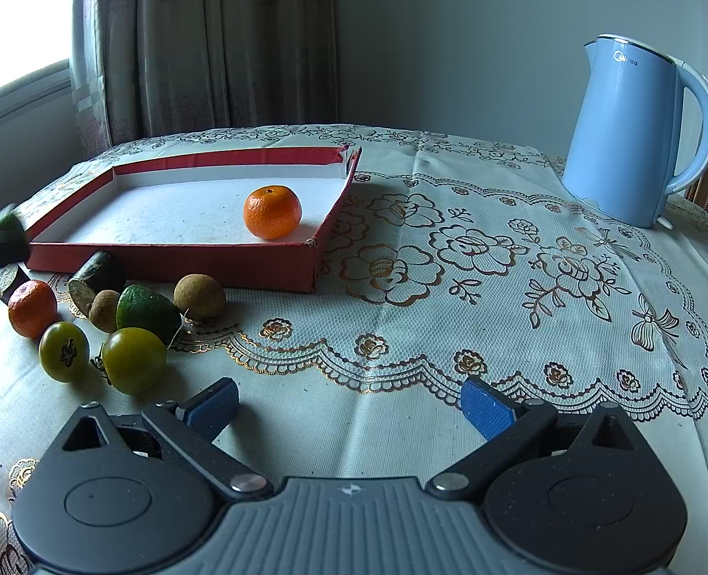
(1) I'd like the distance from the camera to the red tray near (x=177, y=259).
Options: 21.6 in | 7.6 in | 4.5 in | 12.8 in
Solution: 7.6 in
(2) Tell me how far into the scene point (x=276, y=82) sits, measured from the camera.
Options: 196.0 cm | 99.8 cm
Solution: 99.8 cm
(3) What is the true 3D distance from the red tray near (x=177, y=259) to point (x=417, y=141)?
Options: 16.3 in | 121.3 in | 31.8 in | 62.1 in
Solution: 16.3 in
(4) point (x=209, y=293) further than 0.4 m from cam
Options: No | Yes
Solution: No
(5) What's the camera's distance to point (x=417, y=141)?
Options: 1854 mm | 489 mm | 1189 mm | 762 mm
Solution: 489 mm
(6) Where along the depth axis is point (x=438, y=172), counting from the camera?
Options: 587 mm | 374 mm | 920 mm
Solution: 374 mm
